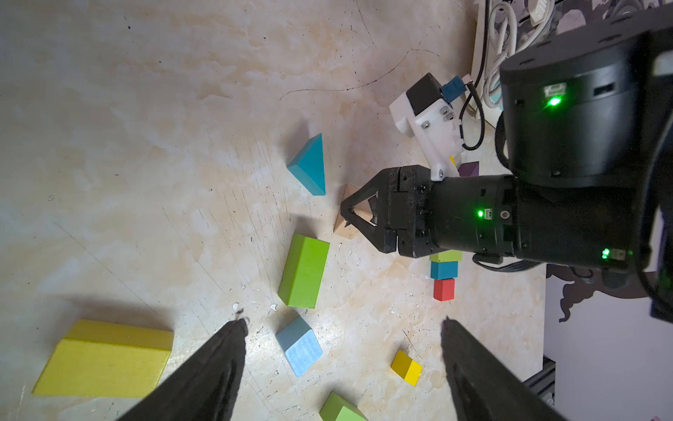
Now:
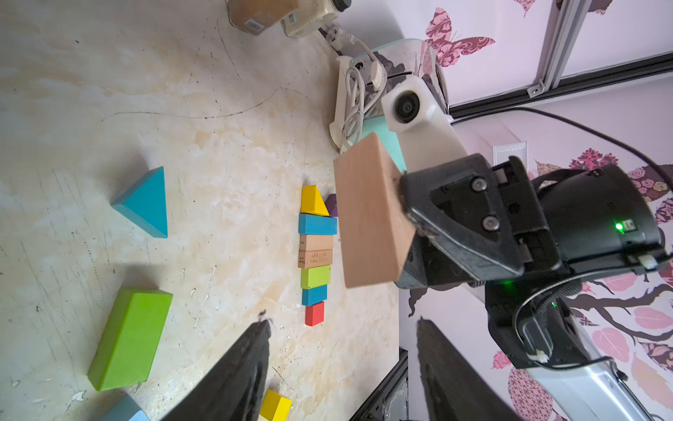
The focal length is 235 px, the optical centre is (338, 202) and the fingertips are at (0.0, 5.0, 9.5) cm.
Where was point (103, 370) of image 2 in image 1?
[289, 291]
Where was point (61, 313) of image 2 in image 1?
[263, 245]
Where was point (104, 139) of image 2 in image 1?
[282, 114]
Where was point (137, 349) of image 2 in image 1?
[308, 281]
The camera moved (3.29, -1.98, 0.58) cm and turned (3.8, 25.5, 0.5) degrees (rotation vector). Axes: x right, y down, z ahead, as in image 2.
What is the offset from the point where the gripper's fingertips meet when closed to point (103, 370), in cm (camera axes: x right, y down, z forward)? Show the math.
Same point in image 1: (289, 291)
Lens distortion: small
Without the rotation = (289, 291) rotated by (-3.8, -25.5, -0.5) degrees = (156, 334)
Shift in x = 156 - 103 = 53 px
Pixels from centre = 156 - 338 = -182 px
Depth = (focal length · move right - pixels from centre · move ahead) / shift = (235 · 3.29 - (-182) · 0.58) / 53 = (773.15 - (-105.56)) / 53 = 878.71 / 53 = 16.6 cm
Right of the camera ≈ -16.6 cm
Down from the camera ≈ 11.1 cm
From the fingertips = (right, down, depth) - fingertips = (-16.6, 11.1, 16.6) - (0.0, 5.0, 9.5) = (-16.6, 6.1, 7.1) cm
Between the fingers? no
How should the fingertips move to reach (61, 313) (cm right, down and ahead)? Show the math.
Same point in image 1: (263, 245)
Lens distortion: small
Without the rotation = (263, 245) rotated by (-3.8, -25.5, -0.5) degrees = (115, 279)
Shift in x = 115 - 61 = 54 px
Pixels from centre = 115 - 338 = -223 px
Depth = (focal length · move right - pixels from centre · move ahead) / shift = (235 · 3.29 - (-223) · 0.58) / 54 = (773.15 - (-129.34)) / 54 = 902.49 / 54 = 16.7 cm
Right of the camera ≈ -19.7 cm
Down from the camera ≈ 7.5 cm
From the fingertips = (right, down, depth) - fingertips = (-19.7, 7.5, 16.7) - (0.0, 5.0, 9.5) = (-19.7, 2.5, 7.2) cm
Between the fingers? no
